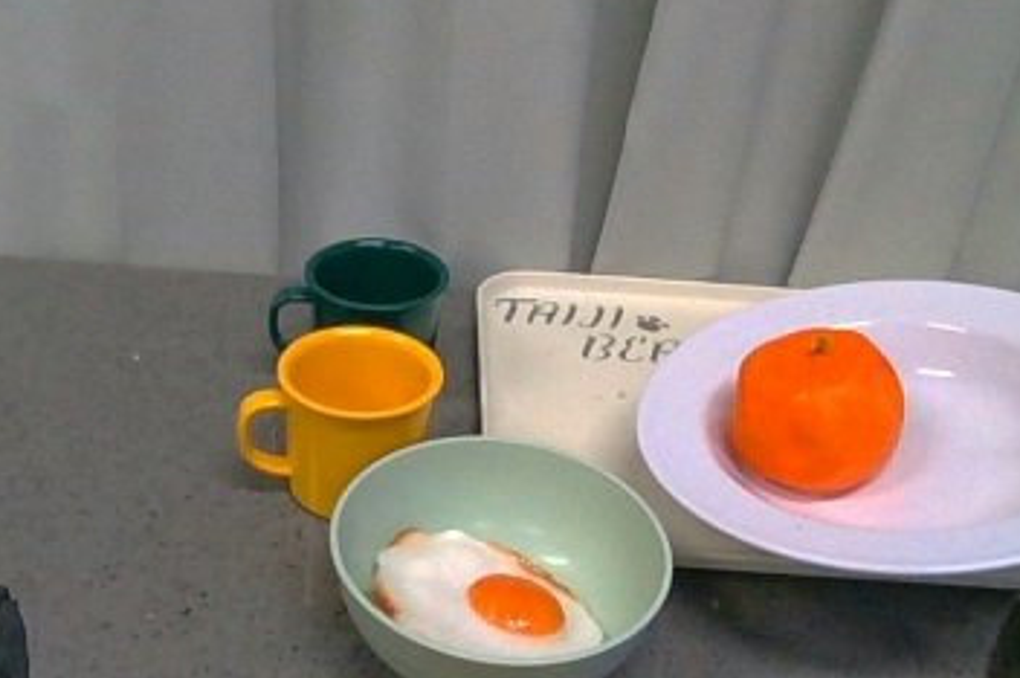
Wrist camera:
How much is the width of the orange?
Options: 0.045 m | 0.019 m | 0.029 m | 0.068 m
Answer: 0.068 m
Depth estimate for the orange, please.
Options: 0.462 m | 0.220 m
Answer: 0.462 m
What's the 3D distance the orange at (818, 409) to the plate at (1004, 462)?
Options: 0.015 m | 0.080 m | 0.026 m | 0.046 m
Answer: 0.080 m
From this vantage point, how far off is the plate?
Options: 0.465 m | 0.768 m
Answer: 0.465 m
